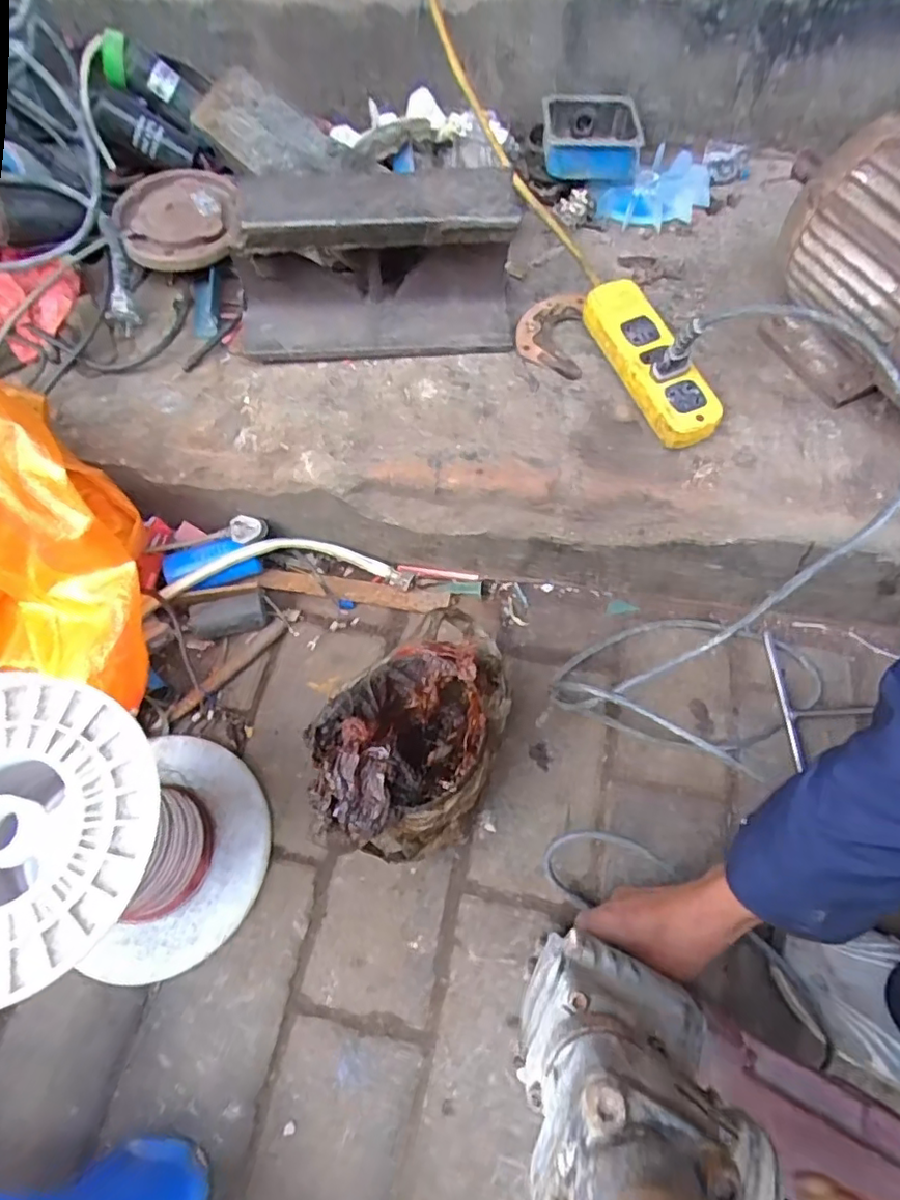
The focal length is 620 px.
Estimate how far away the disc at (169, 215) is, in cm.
68.0
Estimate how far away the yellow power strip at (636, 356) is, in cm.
60.3
